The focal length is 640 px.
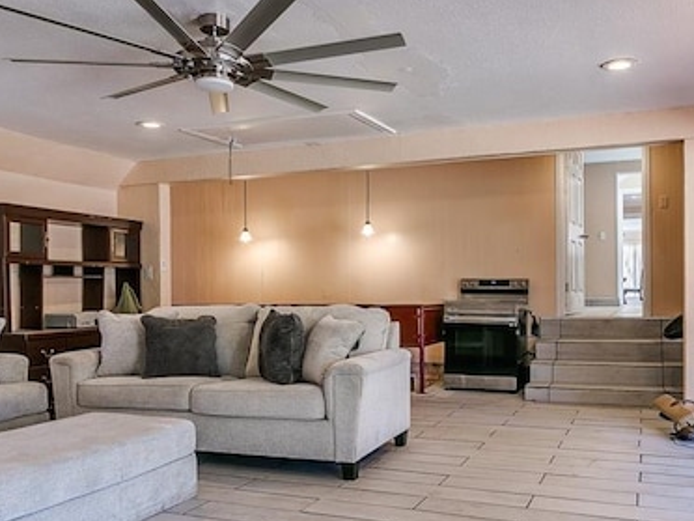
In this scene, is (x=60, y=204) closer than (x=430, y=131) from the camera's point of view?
No

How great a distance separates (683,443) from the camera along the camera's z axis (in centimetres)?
408

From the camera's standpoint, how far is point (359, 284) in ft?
26.3

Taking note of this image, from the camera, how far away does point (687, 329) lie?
4.67 m

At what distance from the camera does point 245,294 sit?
8.59 meters

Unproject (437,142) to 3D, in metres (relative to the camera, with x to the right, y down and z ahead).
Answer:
(0.82, -1.05, 5.63)

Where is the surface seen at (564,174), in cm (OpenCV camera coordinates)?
(246, -97, 694)

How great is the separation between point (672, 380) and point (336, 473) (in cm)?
348

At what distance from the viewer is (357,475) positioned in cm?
362

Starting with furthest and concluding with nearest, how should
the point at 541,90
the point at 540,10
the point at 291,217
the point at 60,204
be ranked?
1. the point at 291,217
2. the point at 60,204
3. the point at 541,90
4. the point at 540,10

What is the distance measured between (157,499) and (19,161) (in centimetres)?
422

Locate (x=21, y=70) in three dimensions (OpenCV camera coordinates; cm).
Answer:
(-197, -116, 411)

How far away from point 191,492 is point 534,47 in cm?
304

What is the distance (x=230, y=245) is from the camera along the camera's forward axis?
8.63 meters

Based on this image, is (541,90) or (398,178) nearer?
(541,90)

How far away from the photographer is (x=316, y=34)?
338cm

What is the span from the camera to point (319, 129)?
5675 millimetres

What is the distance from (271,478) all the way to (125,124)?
10.8ft

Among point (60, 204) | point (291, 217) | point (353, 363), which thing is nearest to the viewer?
point (353, 363)

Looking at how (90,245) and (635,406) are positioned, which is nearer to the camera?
(635,406)

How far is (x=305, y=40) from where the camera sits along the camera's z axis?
3.48 metres

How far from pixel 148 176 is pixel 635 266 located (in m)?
10.4

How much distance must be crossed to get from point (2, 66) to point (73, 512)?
271 centimetres
